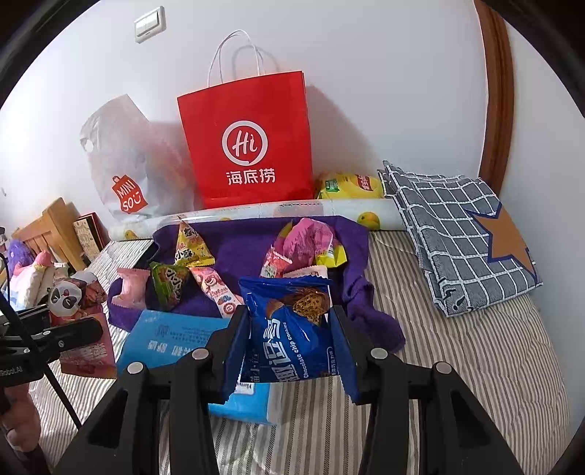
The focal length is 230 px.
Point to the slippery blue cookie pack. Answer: x=292, y=329
